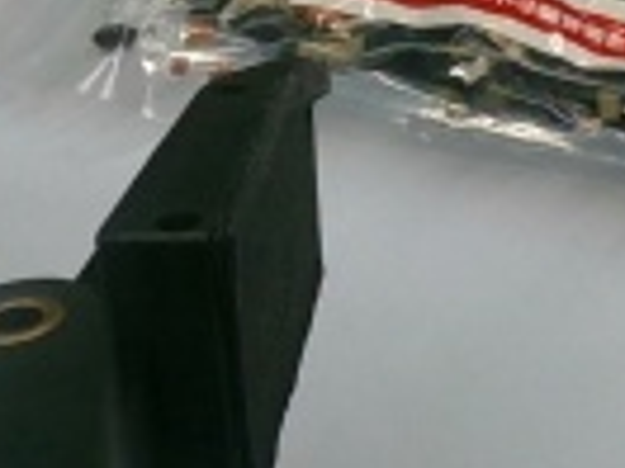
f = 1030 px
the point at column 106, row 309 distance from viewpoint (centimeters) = 8
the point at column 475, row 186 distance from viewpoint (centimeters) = 23
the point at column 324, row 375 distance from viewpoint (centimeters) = 20
